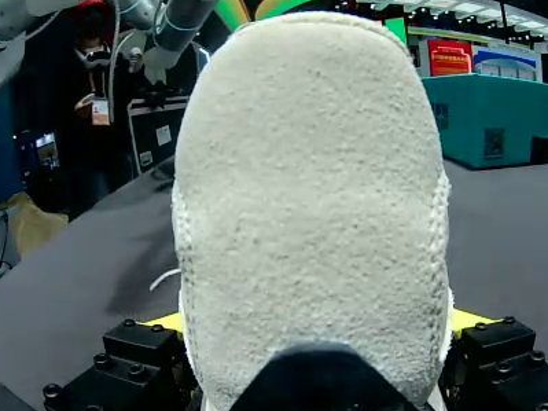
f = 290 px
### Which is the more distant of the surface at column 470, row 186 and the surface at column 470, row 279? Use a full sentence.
Of the surface at column 470, row 186 and the surface at column 470, row 279, the camera is farther from the surface at column 470, row 186.

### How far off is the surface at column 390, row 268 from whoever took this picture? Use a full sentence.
In camera coordinates, the surface at column 390, row 268 has a depth of 0.053 m.

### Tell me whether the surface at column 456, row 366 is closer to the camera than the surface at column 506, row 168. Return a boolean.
true

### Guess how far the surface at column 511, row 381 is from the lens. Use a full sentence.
From where the picture was taken, the surface at column 511, row 381 is about 0.042 m away.

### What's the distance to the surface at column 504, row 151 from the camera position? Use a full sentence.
The distance from the camera to the surface at column 504, row 151 is 0.328 m.

